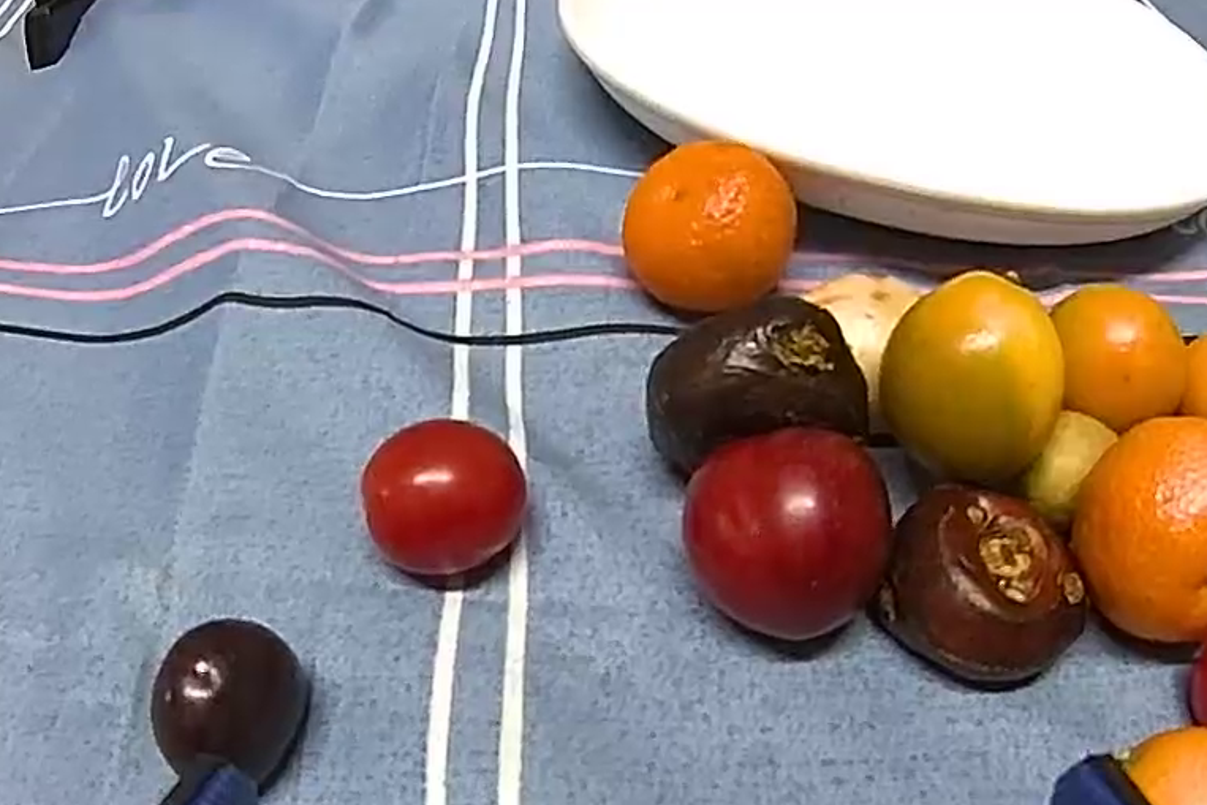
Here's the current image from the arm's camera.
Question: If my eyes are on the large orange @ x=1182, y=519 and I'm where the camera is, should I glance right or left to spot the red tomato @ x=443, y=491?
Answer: left

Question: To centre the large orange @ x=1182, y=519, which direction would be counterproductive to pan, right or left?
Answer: left

